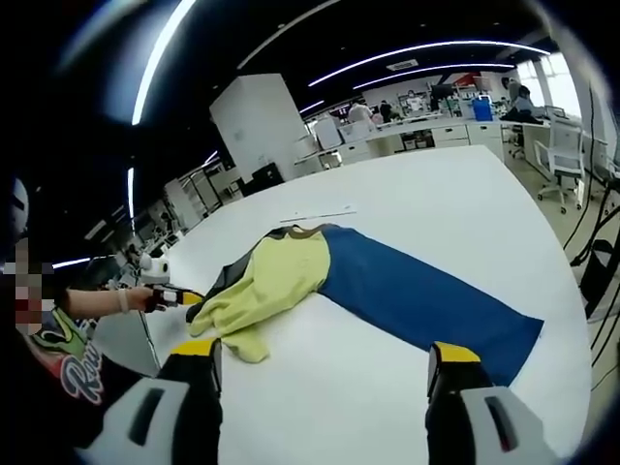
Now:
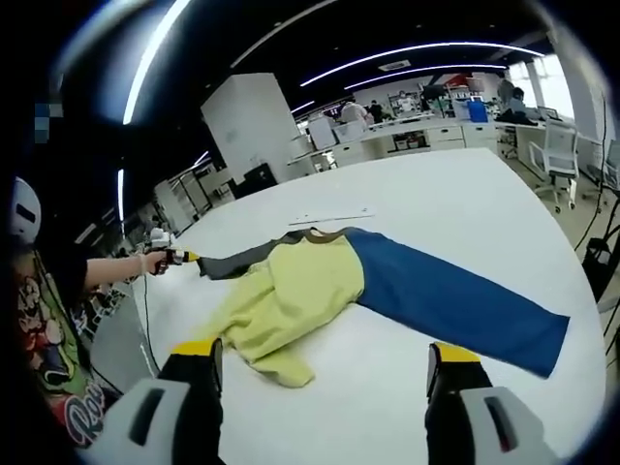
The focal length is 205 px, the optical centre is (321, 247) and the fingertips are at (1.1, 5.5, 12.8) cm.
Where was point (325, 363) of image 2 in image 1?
[280, 343]
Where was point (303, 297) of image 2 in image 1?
[271, 285]
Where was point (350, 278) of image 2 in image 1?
[315, 269]
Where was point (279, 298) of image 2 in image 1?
[254, 286]
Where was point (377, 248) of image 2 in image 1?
[347, 243]
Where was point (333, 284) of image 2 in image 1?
[299, 274]
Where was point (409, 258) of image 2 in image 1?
[376, 252]
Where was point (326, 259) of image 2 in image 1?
[300, 252]
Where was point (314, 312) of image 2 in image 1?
[276, 297]
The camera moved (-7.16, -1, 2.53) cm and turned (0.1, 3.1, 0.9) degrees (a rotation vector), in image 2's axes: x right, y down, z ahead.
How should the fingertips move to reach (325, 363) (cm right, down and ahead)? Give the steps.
Match in image 1: (280, 343)
Lens distortion: too large to triangulate
Depth ≈ 22.3 cm
Right of the camera ≈ 0.4 cm
Down from the camera ≈ 14.3 cm
Offset = (right, down, depth) - fingertips = (0.4, 14.3, 22.3) - (1.1, 5.5, 12.8) = (-0.7, 8.8, 9.5) cm
Would the fingertips close on that exact spot? no
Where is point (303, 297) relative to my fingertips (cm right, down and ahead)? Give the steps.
Match in image 1: (271, 285)
Lens distortion: small
Corrected for the turn = (271, 285) rotated by (-0.1, -3.1, -0.9) degrees = (260, 287)
Parallax in x = 260 - 303 = -43 px
Pixels from centre = 260 - 321 = -61 px
Depth = (focal length × move right - pixels from centre × move ahead) / parallax = (205 × (-7.16) - (-61) × 2.53) / (-43) = (-1467.8 - (-154.33)) / (-43) = -1313.47 / (-43) = 30.5 cm
Right of the camera ≈ -2.8 cm
Down from the camera ≈ 7.7 cm
Offset = (right, down, depth) - fingertips = (-2.8, 7.7, 30.5) - (1.1, 5.5, 12.8) = (-3.9, 2.2, 17.7) cm
Would the fingertips close on that exact spot? no
